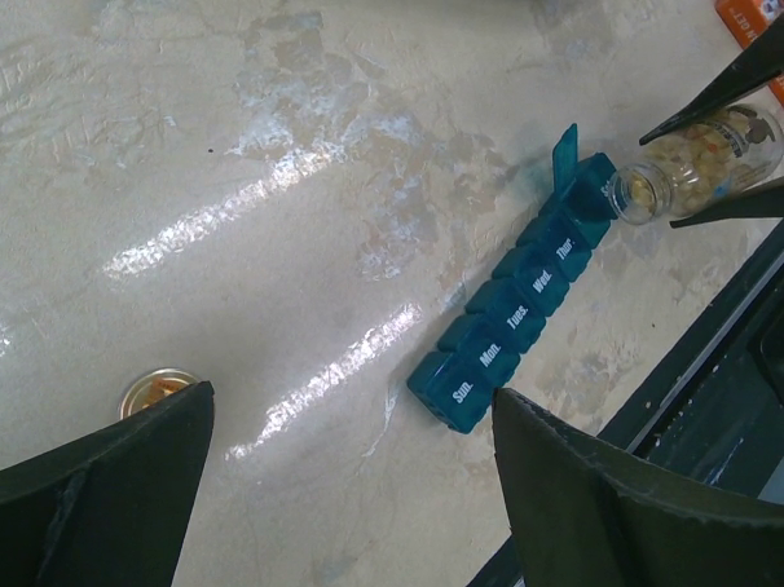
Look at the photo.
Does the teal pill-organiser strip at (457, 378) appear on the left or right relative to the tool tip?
Confirmed: right.

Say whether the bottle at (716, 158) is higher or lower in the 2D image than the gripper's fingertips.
In the 2D image, the bottle at (716, 158) appears higher than the gripper's fingertips.

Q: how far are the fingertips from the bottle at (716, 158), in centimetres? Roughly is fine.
About 26 cm from the bottle at (716, 158).

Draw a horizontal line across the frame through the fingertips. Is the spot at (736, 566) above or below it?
In the frame, the spot at (736, 566) is below the fingertips.

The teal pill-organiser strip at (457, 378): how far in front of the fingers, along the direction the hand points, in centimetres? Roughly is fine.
Around 7 cm to go.

